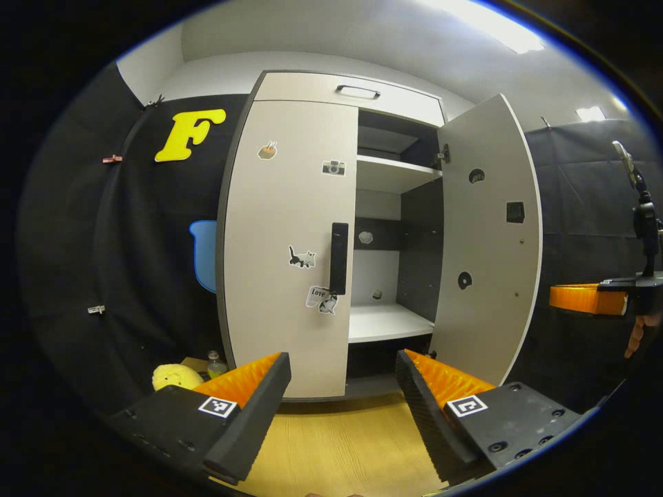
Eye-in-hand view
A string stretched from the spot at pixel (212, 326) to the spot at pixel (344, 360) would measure 61 cm.
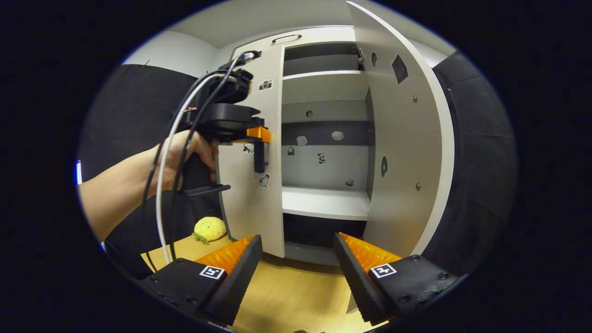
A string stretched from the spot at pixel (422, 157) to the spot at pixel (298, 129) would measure 57 cm.
